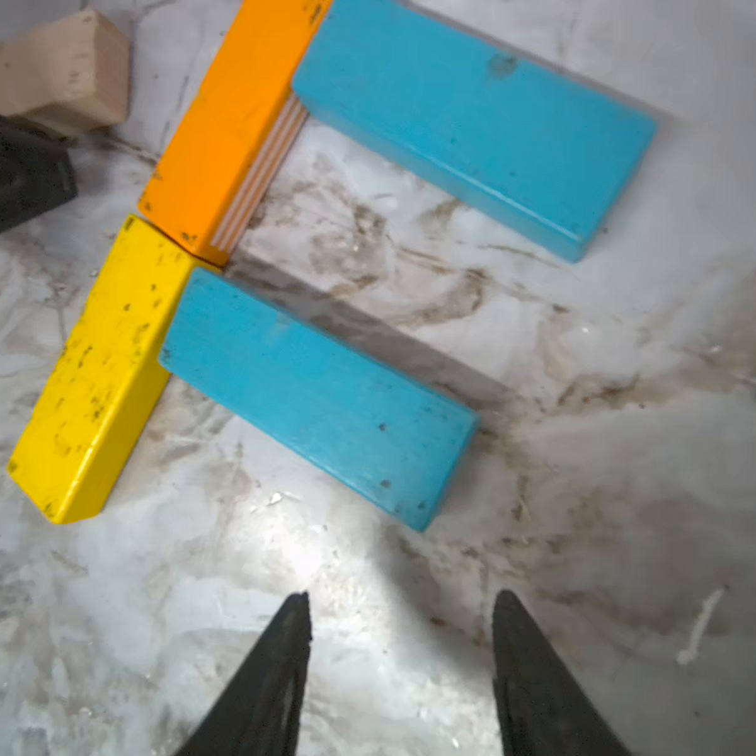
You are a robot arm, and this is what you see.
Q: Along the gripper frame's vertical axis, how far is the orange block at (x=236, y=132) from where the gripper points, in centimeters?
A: In gripper coordinates, the vertical correction needed to align with the orange block at (x=236, y=132) is 9.2 centimeters up.
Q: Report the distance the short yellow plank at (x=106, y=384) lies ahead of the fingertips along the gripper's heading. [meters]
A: 0.050 meters forward.
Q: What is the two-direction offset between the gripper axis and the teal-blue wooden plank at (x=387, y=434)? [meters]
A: It's 0.004 meters to the left and 0.030 meters up in the gripper's frame.
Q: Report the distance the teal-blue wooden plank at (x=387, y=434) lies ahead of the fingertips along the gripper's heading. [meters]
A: 0.023 meters forward.
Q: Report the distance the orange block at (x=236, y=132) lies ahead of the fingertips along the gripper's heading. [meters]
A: 0.074 meters forward.
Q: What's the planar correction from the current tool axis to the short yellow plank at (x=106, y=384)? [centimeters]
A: To center the short yellow plank at (x=106, y=384) on the tool axis, the gripper moves 9.1 centimeters to the left and 2.8 centimeters up.
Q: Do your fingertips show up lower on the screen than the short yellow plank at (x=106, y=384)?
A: Yes.
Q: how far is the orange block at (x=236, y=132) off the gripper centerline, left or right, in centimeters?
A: My estimate is 4.8 centimeters to the left.
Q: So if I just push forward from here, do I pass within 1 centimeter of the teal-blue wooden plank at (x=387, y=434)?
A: no
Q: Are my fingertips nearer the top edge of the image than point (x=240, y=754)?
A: Yes.
